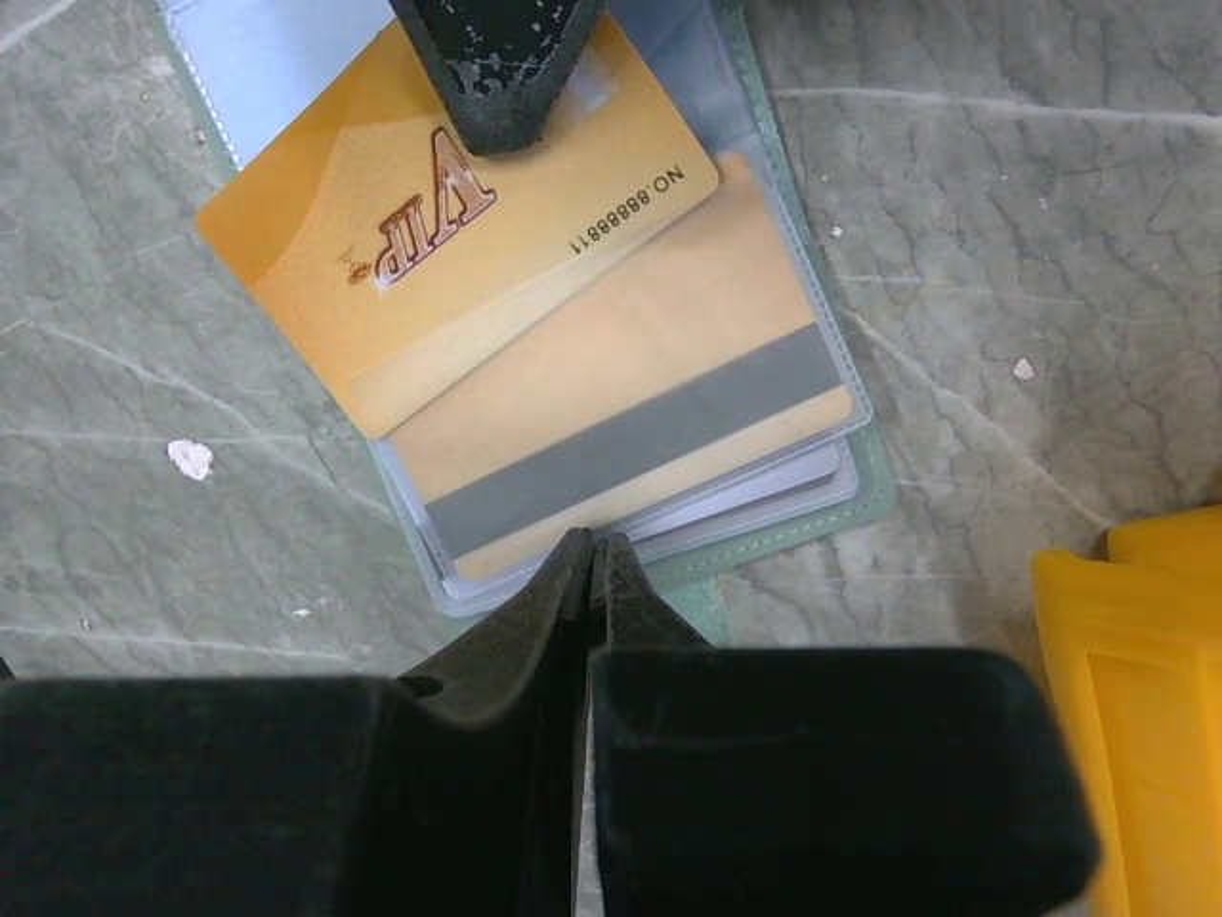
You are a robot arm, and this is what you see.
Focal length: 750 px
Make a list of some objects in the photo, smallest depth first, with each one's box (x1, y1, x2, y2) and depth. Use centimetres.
- yellow plastic container: [1033, 508, 1222, 917]; 12.5 cm
- gold VIP card: [199, 17, 718, 437]; 14.0 cm

